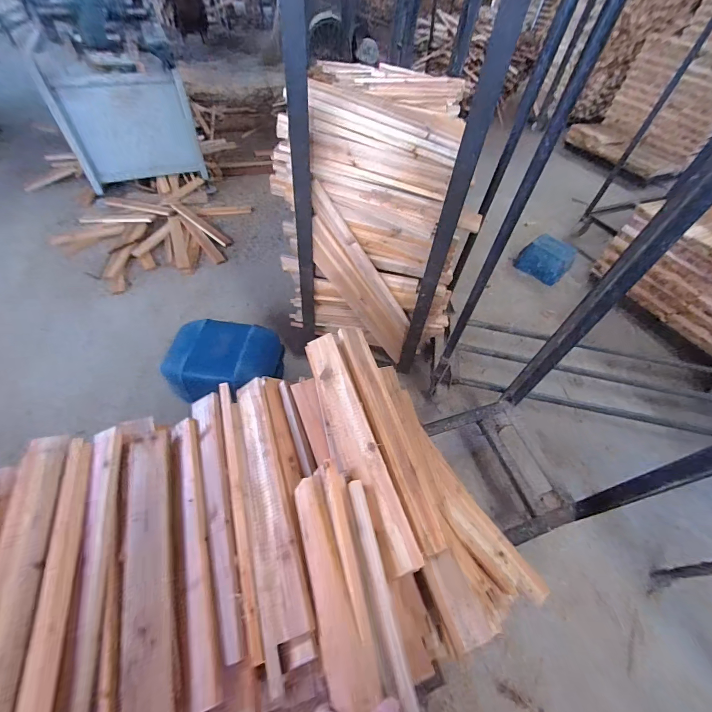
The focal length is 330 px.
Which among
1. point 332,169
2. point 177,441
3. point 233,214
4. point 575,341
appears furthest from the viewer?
point 233,214

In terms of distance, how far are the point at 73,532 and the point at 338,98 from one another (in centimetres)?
113.3

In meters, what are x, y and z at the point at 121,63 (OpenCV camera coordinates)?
(-1.333, -1.660, 1.882)

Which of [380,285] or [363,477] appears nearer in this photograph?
[363,477]

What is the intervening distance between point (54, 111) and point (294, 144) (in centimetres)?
202.8

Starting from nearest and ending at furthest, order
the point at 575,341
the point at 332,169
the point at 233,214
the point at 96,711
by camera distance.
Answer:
the point at 96,711 < the point at 332,169 < the point at 575,341 < the point at 233,214

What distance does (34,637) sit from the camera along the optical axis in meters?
0.515

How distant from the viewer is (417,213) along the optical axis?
953 millimetres

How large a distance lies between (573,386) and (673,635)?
999 millimetres

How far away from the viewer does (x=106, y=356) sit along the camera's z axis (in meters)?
1.587

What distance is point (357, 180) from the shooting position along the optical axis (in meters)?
0.929

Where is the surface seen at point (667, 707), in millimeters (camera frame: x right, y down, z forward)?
(904, 1021, 963)

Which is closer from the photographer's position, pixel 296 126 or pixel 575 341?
pixel 296 126

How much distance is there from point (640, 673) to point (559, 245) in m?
2.091

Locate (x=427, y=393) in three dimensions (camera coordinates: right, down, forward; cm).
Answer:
(33.6, 17.4, 155.8)

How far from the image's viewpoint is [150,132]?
7.175 feet

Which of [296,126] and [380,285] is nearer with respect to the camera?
[296,126]

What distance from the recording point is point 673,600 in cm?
112.6

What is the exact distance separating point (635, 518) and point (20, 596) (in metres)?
1.758

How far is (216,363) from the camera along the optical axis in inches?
50.43

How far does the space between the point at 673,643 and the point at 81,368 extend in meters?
2.486

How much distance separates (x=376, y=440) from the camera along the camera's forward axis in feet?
2.183

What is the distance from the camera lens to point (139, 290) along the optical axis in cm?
184.3
